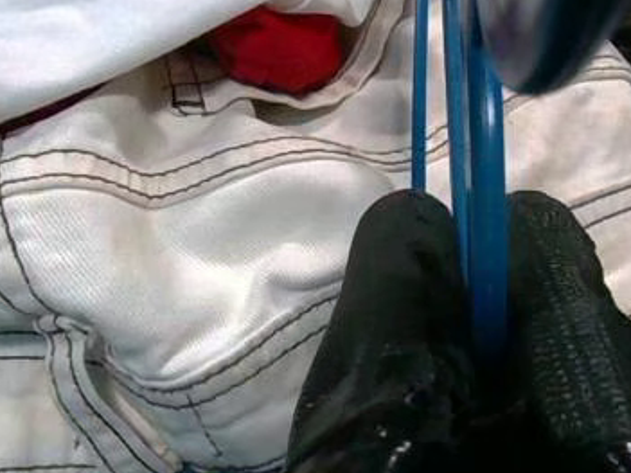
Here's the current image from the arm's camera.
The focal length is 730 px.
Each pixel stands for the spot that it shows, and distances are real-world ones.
* **the spot at (x=0, y=126) → the spot at (x=69, y=365) length:** 58 millimeters
* **the spot at (x=187, y=213) camera range:** 181 millimeters
* **the spot at (x=293, y=178) observed depth:** 183 millimeters
* **the spot at (x=391, y=78) distance to camera:** 221 millimeters
* **the spot at (x=105, y=58) range from camera:** 179 millimeters
* **lens-to-spot at (x=69, y=365) distance:** 168 millimeters
